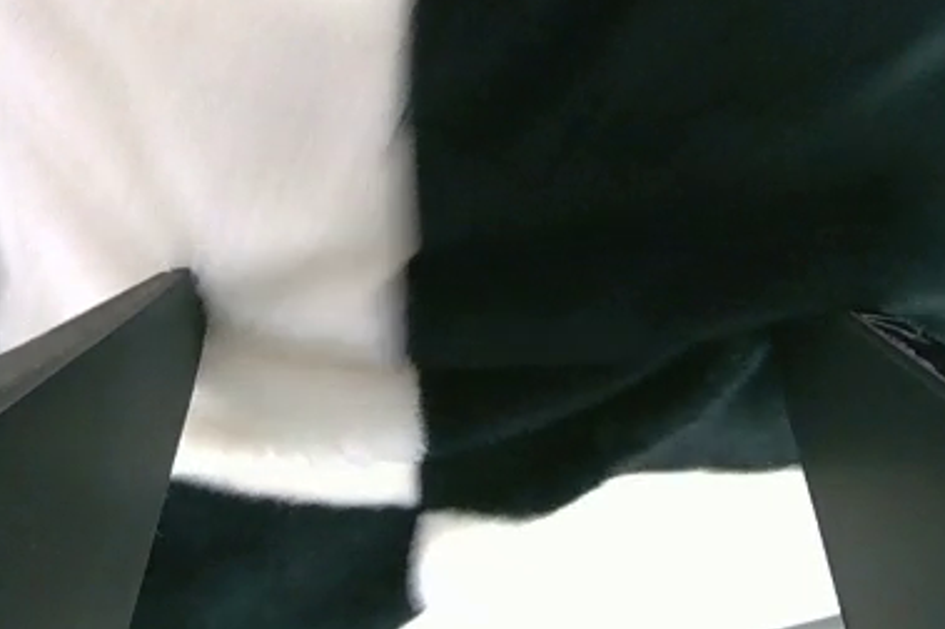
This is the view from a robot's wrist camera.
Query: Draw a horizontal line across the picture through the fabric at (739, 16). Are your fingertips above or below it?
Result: below
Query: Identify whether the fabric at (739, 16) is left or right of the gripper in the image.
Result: right
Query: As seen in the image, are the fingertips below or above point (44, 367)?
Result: above
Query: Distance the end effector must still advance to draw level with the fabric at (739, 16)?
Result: 2.8 cm
